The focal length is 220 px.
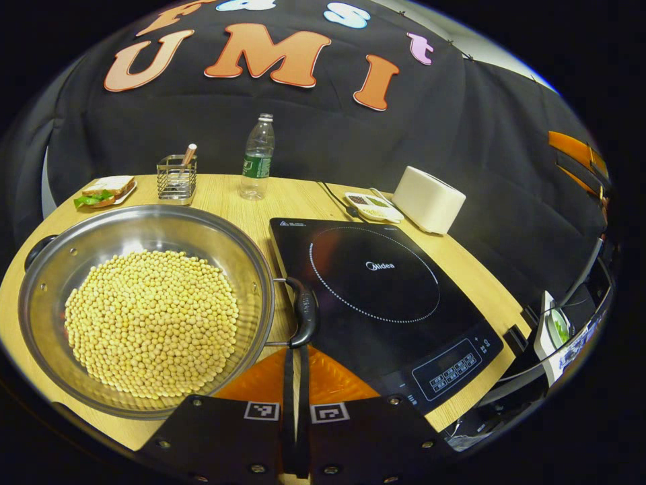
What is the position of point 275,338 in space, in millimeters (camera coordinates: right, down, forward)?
(-48, 116, 204)

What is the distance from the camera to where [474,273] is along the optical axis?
474mm

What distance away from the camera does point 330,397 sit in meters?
0.077

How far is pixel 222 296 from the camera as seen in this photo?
0.709 feet

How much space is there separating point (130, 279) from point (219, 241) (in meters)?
0.134

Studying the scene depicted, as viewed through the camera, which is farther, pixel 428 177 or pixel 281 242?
pixel 428 177

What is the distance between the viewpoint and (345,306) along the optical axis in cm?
21.6

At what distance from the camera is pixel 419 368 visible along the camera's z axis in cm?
16.5

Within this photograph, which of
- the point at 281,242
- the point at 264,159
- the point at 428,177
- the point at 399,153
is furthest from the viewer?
the point at 399,153

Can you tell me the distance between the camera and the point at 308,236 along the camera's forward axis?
31.1cm

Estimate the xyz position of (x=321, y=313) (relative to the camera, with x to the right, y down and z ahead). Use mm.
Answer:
(0, 78, 199)

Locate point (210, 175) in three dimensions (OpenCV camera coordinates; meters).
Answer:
(-0.342, -0.240, 0.571)

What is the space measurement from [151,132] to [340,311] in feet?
2.633

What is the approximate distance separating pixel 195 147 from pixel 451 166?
41.58 inches

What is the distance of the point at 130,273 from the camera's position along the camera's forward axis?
18.5 centimetres

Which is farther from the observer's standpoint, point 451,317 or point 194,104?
point 194,104

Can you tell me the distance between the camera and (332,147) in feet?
2.332

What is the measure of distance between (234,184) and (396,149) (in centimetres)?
64.8

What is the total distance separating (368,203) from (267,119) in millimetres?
370

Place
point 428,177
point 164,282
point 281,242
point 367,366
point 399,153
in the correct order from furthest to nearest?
point 399,153 → point 428,177 → point 281,242 → point 164,282 → point 367,366

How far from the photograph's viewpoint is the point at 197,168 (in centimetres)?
61.9

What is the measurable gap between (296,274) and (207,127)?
643 mm
